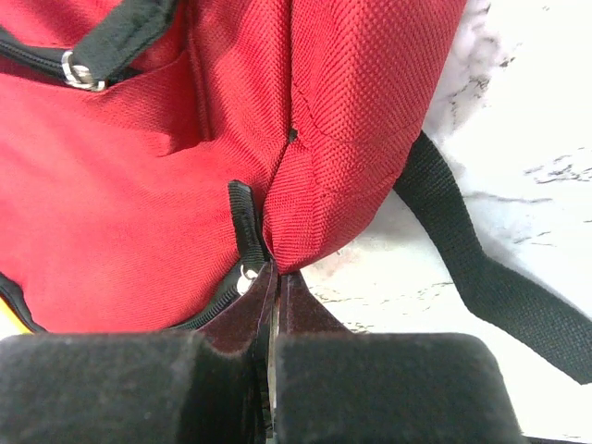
camera proximity the surface at x=379, y=58 vs the surface at x=139, y=52: the surface at x=379, y=58
range to the surface at x=507, y=87: 10.4 cm
distant one of the surface at x=561, y=205, the surface at x=335, y=35: the surface at x=561, y=205
the surface at x=507, y=87 / the surface at x=335, y=35 distance: 5.9 cm
dist the surface at x=281, y=288 to the surface at x=200, y=39: 9.1 cm
depth to the surface at x=281, y=288: 11.6 cm
distance the surface at x=561, y=205 to the surface at x=379, y=58: 7.7 cm
